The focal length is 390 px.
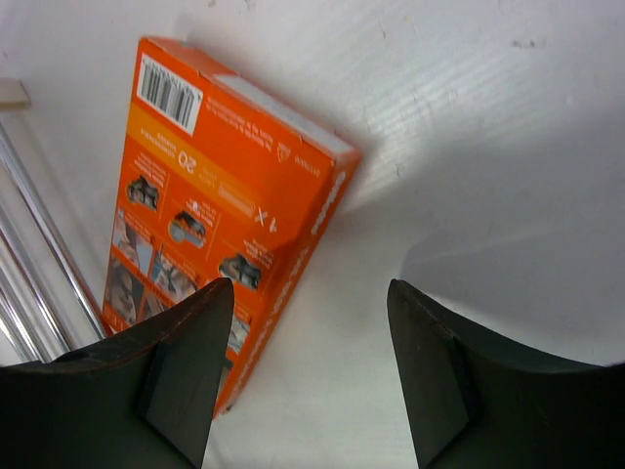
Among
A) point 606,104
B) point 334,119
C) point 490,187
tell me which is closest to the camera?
point 606,104

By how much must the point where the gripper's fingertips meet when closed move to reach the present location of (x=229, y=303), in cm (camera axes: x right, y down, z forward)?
(-2.8, 0.8, -0.5)

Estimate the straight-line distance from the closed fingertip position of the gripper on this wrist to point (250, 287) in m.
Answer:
0.028

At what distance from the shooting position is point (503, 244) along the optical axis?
0.433ft

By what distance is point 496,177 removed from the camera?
126mm

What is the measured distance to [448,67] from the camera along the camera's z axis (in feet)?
0.405

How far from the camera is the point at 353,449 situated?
0.660ft

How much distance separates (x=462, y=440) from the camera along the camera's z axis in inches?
3.04

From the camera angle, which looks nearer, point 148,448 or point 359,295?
point 148,448

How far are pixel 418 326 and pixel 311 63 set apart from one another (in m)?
0.103

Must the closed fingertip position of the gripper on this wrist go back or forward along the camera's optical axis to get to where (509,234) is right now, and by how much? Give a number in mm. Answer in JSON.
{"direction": "back", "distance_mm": 20}

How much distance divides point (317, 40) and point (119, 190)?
0.395 feet

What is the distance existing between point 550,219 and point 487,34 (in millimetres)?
61

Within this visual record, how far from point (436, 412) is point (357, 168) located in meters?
0.090

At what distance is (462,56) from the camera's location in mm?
120

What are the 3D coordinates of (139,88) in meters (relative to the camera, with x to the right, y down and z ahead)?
(-0.073, -0.061, 0.161)

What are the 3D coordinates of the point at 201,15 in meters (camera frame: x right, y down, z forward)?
(-0.047, -0.093, 0.163)

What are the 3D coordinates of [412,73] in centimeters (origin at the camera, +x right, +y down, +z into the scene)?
(3.5, -5.4, 12.9)

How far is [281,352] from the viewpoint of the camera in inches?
8.04

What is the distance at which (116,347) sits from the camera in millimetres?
80

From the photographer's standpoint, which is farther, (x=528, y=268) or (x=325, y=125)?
(x=325, y=125)

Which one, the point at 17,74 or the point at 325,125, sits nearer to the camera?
the point at 325,125

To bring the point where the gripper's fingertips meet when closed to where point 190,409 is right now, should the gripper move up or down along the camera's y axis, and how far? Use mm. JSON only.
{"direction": "down", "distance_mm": 27}

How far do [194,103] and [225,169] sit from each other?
0.092 feet

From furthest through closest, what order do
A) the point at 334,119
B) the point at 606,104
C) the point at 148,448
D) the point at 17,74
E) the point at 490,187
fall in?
the point at 17,74, the point at 334,119, the point at 490,187, the point at 606,104, the point at 148,448

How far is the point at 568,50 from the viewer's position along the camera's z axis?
107 millimetres
